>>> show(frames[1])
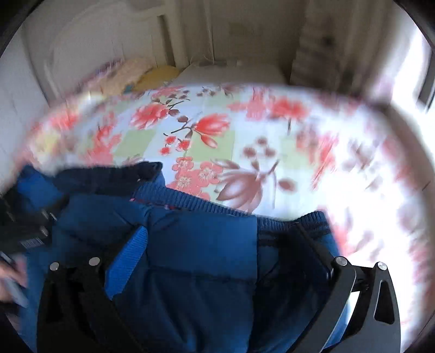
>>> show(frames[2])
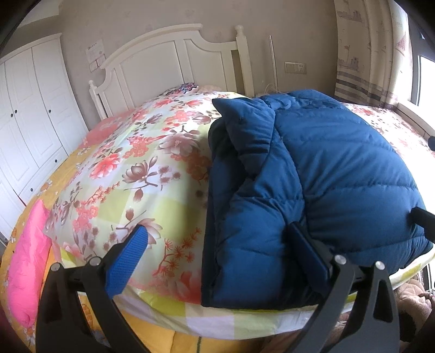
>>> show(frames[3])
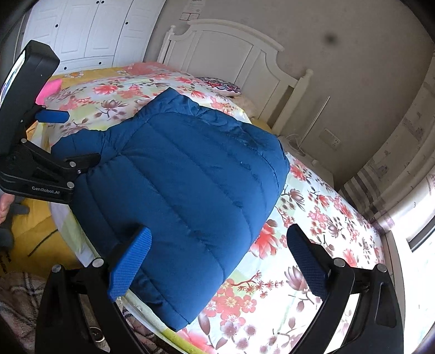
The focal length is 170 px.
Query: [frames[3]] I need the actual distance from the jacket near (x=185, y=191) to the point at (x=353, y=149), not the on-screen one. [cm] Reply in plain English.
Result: ~131.3 cm
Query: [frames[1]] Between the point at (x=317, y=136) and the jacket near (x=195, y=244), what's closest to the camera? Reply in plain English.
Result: The nearer one is the jacket near (x=195, y=244).
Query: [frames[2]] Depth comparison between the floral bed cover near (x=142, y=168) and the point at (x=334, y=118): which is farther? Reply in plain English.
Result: I'd go with the floral bed cover near (x=142, y=168).
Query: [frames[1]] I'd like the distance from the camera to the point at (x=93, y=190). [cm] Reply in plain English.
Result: I'd estimate 15.3 cm.
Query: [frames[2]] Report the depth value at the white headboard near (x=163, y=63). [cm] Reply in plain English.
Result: The camera is 102.0 cm from the white headboard near (x=163, y=63).
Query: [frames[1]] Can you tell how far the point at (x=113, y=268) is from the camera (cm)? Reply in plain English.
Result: Roughly 6.1 cm.
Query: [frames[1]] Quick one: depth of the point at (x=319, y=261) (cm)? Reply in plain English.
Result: Estimated at 6.9 cm.
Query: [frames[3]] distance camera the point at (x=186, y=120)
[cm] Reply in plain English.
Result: 22.3 cm.
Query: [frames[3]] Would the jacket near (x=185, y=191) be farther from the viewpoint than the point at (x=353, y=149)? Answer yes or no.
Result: No
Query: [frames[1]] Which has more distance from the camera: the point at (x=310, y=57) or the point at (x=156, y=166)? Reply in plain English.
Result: My answer is the point at (x=310, y=57).
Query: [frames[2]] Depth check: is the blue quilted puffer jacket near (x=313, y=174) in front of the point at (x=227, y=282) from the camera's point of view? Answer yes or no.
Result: No
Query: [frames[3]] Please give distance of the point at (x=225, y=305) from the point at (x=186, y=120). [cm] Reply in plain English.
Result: It's about 24.5 cm.
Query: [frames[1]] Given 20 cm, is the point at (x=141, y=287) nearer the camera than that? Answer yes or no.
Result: Yes
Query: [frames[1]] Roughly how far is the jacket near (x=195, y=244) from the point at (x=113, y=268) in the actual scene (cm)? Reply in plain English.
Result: That's roughly 5.9 cm.
